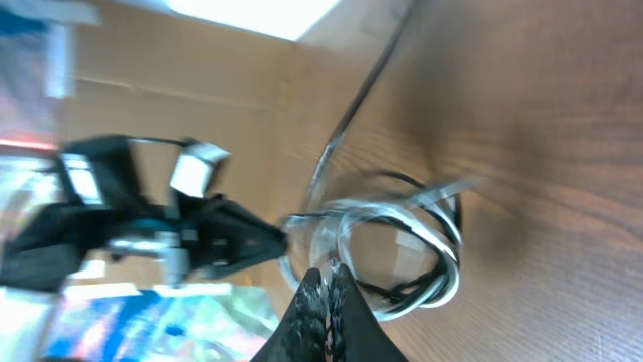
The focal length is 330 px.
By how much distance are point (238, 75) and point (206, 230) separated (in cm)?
78.7

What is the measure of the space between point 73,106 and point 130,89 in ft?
0.491

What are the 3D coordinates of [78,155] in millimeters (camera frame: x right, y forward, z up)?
(-214, 289, 21)

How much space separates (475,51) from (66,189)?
0.412 meters

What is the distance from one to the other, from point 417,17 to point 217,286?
98.8 cm

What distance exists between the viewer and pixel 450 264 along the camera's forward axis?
0.322 meters

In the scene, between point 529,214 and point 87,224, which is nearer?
point 529,214

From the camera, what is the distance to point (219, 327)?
1107mm

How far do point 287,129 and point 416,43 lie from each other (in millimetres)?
581

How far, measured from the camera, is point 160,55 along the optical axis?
91.5cm

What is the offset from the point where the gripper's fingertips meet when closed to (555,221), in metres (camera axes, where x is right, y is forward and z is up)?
(0.173, 0.141, 0.004)

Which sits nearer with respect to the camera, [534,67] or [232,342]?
[534,67]

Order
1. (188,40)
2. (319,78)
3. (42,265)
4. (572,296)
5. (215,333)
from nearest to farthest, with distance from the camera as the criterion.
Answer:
(572,296)
(42,265)
(319,78)
(188,40)
(215,333)

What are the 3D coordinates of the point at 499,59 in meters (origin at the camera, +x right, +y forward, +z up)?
(0.164, 0.292, 0.108)

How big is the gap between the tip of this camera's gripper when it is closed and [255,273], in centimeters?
108.7

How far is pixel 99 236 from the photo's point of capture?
1.063ft

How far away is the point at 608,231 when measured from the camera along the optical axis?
20.5cm

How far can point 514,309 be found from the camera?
0.849ft

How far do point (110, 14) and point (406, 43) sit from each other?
2.786 feet

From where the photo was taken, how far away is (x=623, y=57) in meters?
0.206

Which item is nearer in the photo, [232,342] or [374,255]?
[374,255]

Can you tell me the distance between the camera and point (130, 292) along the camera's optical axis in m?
0.988

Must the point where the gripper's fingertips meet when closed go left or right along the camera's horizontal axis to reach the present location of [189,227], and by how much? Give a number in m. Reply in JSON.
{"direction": "left", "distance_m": 0.117}

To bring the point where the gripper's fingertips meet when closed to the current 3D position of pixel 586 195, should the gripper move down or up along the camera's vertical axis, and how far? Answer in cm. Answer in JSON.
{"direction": "up", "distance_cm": 2.4}

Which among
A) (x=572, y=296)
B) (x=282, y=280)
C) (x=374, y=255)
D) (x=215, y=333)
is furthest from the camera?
(x=215, y=333)

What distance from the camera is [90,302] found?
0.967 m

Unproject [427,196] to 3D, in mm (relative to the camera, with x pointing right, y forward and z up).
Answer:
(120, 358, -19)
